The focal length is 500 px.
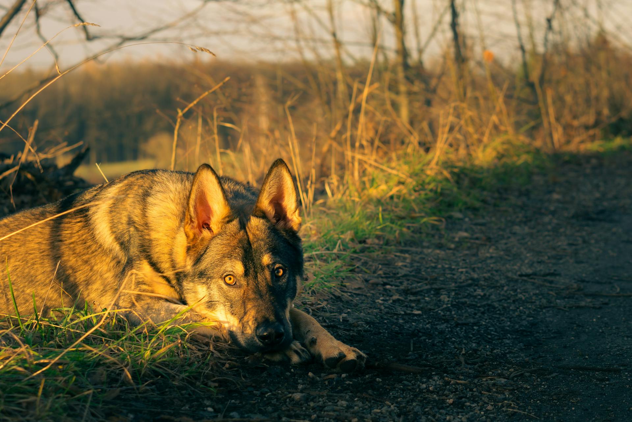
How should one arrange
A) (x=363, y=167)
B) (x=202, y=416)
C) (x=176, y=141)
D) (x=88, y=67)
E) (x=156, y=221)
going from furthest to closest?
(x=88, y=67) → (x=363, y=167) → (x=176, y=141) → (x=156, y=221) → (x=202, y=416)

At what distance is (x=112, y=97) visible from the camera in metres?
25.8

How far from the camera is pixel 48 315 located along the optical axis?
11.8 feet

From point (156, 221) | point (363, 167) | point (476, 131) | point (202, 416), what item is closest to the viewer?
point (202, 416)

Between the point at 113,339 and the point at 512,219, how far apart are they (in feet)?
20.2

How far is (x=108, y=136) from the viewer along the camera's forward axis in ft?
75.1

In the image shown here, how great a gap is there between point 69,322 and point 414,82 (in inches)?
340

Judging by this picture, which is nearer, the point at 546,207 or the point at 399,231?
the point at 399,231

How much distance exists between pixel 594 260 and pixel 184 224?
489 centimetres

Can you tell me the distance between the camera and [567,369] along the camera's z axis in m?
3.23

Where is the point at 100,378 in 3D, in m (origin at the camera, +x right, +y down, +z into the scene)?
(-1.09, 0.85, 2.52)

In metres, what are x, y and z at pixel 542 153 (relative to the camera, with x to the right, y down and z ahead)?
(5.18, -1.32, 11.36)

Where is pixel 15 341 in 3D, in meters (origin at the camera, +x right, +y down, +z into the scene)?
(-1.71, 0.74, 2.82)

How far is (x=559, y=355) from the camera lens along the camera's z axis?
348 centimetres

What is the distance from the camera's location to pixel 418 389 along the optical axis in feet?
9.64

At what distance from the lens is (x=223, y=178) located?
14.0 ft

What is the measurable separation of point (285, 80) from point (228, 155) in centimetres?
364

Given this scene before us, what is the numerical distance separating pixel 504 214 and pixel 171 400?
6430 millimetres

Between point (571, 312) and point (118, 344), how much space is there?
3707 mm

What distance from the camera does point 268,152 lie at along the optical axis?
8.53 meters

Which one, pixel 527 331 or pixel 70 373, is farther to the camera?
pixel 527 331

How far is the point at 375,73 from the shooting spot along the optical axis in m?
10.7

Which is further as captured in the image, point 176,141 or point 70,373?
point 176,141
